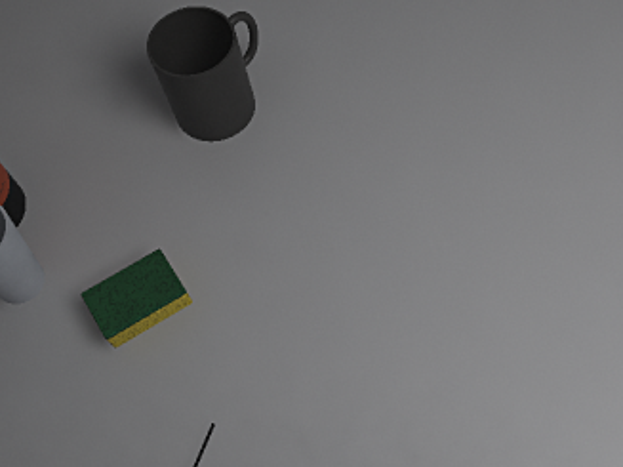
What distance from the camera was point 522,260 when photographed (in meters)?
0.824

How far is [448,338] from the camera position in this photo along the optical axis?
79.4 cm

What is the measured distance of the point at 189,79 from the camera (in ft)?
2.774

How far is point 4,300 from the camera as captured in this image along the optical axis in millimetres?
862

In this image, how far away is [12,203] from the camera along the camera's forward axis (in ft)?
2.938

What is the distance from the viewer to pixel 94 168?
3.078 feet

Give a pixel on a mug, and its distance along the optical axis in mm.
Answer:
(195,50), 938 mm

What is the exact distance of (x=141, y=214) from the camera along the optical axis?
0.903 m

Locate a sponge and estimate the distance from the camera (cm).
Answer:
[136,298], 82.2 cm
